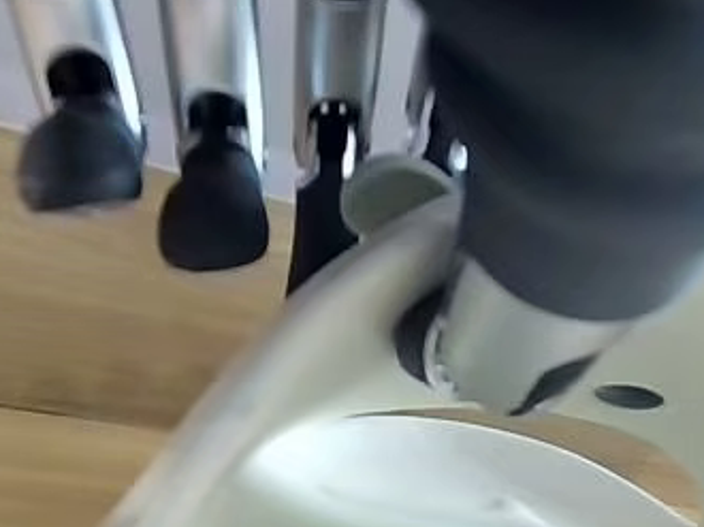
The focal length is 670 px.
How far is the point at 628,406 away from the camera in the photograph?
13.7 cm

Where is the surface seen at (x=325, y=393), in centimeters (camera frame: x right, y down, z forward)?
(-0.5, 2.5, 12.8)

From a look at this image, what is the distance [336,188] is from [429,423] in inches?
3.44

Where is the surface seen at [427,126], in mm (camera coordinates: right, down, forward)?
(14, -26, 141)

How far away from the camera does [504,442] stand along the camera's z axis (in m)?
0.210

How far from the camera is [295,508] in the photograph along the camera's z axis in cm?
16.4

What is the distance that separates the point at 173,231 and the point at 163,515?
60 millimetres

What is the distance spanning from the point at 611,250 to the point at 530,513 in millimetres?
146

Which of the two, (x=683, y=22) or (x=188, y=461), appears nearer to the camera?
(x=683, y=22)

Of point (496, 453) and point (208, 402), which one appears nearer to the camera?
point (208, 402)

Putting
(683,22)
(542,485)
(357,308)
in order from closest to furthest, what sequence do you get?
1. (683,22)
2. (357,308)
3. (542,485)

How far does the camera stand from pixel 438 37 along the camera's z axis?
0.067 meters

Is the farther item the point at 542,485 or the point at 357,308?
the point at 542,485

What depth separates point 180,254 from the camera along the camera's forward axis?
5.31 inches

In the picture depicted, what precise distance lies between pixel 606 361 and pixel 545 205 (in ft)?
0.226

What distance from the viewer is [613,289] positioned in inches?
3.03

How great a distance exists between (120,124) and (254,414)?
0.191ft

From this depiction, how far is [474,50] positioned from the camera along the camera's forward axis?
0.211 feet

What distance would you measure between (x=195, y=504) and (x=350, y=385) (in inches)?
1.84

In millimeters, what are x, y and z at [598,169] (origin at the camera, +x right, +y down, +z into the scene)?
(22, -8, 65)

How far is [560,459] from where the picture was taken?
0.216m

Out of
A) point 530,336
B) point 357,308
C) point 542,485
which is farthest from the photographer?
point 542,485

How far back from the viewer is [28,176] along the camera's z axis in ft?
0.373
